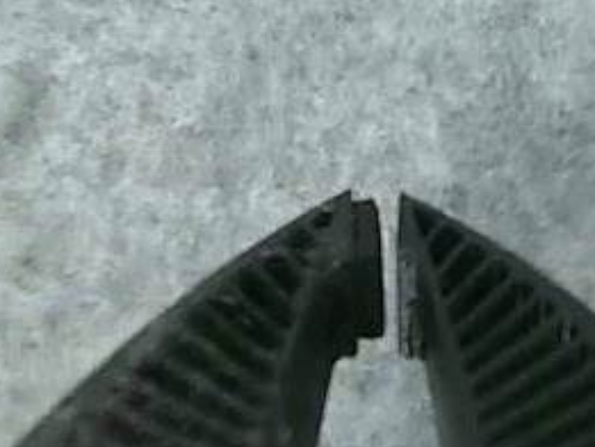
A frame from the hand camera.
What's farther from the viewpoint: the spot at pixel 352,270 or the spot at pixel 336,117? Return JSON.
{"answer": "spot at pixel 336,117"}
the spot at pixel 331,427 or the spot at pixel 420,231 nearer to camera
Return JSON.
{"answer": "spot at pixel 420,231"}
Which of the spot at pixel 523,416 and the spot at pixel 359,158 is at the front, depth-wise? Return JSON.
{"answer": "spot at pixel 523,416"}
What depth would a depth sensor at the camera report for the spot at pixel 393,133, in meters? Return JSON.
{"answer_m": 0.145}
